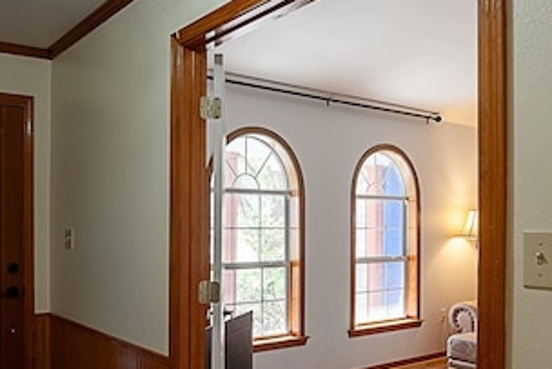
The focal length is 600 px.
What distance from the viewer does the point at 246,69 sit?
4669mm

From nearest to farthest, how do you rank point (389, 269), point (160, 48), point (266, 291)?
point (160, 48) < point (266, 291) < point (389, 269)

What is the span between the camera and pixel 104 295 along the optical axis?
117 inches

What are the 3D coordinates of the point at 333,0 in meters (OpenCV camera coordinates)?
(0.28, -0.97, 3.39)

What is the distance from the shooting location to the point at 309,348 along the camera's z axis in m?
5.15

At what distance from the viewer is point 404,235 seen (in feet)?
20.7

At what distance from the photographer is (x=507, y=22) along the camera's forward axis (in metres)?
1.38

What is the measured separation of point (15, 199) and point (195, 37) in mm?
1846

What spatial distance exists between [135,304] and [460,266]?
4781 mm

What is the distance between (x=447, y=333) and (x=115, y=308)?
180 inches

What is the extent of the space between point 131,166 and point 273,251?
2500mm

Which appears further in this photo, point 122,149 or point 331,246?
point 331,246

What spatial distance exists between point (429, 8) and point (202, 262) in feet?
6.75

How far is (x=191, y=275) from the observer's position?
2.40 metres

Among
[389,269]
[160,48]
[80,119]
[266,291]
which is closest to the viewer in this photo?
[160,48]

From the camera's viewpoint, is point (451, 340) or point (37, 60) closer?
point (37, 60)

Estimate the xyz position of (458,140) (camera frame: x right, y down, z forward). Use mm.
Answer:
(1893, -440, 6818)

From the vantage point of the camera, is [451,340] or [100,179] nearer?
[100,179]

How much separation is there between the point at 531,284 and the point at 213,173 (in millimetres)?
1571

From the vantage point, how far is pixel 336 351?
538 cm

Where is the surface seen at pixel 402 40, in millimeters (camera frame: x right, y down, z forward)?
(786, -911, 4140)

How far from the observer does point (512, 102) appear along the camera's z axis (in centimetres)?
136

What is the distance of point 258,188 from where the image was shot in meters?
5.04
